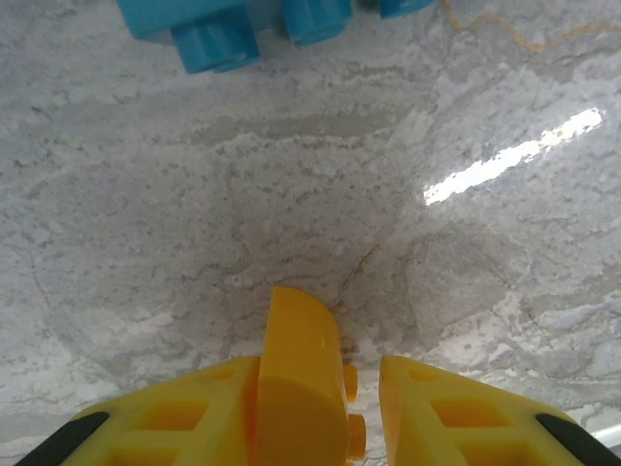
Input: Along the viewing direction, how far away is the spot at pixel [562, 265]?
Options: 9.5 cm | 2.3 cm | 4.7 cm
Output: 9.5 cm
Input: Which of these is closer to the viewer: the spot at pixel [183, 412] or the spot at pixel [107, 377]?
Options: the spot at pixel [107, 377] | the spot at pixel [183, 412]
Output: the spot at pixel [183, 412]
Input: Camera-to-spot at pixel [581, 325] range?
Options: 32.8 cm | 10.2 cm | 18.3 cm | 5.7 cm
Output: 10.2 cm
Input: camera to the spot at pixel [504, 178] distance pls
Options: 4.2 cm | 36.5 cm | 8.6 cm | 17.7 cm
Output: 8.6 cm
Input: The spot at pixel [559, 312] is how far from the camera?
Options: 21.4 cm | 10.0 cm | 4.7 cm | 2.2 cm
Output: 10.0 cm
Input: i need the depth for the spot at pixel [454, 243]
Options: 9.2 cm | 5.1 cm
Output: 9.2 cm
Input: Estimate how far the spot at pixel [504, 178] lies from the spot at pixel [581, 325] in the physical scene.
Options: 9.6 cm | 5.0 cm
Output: 5.0 cm
